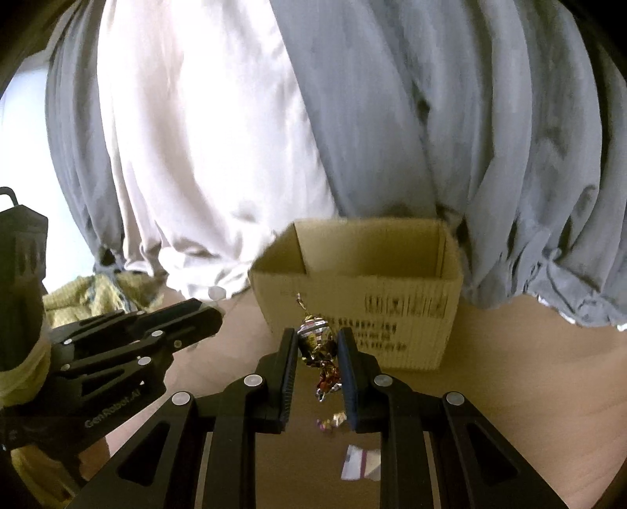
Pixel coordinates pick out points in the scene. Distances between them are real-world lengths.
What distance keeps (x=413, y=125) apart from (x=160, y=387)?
326mm

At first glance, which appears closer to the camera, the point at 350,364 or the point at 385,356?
the point at 350,364

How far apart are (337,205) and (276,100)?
0.648 feet

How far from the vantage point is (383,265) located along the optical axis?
36.4cm

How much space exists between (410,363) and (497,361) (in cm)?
13.7

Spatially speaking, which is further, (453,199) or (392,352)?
(453,199)

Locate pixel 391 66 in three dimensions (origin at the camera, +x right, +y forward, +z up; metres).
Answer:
(0.083, 0.192, 0.226)

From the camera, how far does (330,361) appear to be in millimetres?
118

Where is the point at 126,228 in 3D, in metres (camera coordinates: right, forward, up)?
(-0.490, 0.476, 0.102)

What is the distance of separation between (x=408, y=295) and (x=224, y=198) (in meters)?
0.361

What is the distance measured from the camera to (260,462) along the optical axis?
8.26 inches

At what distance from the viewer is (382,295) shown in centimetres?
22.1

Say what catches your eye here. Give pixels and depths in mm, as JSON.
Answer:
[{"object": "open cardboard box", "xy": [361, 313], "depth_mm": 245}, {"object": "loose wrapped candy", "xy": [332, 422], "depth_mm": 245}, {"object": "brown floor", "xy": [509, 371], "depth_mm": 229}, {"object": "white packet", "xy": [361, 463], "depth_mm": 187}]

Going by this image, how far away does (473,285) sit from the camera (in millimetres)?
316

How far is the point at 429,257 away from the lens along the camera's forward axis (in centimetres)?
33.0

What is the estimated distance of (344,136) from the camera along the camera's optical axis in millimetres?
320

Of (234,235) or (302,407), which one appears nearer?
(302,407)

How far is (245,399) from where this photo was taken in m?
0.067
